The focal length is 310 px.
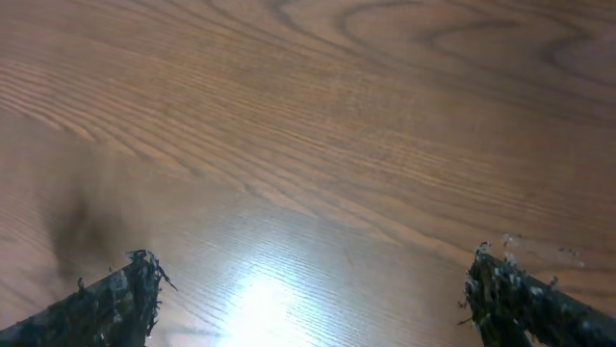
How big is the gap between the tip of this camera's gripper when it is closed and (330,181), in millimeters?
295

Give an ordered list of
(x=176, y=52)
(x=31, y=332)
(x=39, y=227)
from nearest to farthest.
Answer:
(x=31, y=332) < (x=176, y=52) < (x=39, y=227)

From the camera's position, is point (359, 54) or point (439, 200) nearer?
point (439, 200)

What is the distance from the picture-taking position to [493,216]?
351mm

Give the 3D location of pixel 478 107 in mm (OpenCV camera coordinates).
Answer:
(201, -74, 360)

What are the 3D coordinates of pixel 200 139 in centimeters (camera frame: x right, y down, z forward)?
(-14.1, -4.4, 42.2)

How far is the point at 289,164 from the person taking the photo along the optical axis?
1.305ft

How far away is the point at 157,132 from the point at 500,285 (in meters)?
0.447

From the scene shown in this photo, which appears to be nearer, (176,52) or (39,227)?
(176,52)

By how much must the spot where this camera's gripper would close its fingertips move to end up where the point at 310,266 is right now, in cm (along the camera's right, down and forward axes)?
(0.7, 8.2, 29.2)

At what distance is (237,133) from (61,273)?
336 mm

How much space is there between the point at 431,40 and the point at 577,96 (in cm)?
16.9

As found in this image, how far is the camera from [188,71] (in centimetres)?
43.1

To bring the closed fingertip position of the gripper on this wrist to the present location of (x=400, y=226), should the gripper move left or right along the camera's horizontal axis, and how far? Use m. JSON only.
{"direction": "right", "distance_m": 0.114}

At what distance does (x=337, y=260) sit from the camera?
381mm

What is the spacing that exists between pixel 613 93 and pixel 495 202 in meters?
0.168

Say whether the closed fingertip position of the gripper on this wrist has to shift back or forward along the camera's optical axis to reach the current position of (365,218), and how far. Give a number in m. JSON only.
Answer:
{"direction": "forward", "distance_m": 0.283}

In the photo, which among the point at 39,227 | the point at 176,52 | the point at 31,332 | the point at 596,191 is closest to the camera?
the point at 31,332

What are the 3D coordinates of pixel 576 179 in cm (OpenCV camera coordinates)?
(29.6, 0.9, 33.8)

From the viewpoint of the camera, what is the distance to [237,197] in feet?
1.340

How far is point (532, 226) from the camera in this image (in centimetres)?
34.3

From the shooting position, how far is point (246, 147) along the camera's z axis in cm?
40.9

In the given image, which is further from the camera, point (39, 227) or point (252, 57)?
point (39, 227)

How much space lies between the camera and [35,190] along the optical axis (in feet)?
1.536

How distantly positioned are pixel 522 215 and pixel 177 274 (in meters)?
0.430

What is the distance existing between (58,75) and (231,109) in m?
0.290

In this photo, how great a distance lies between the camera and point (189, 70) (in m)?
0.430
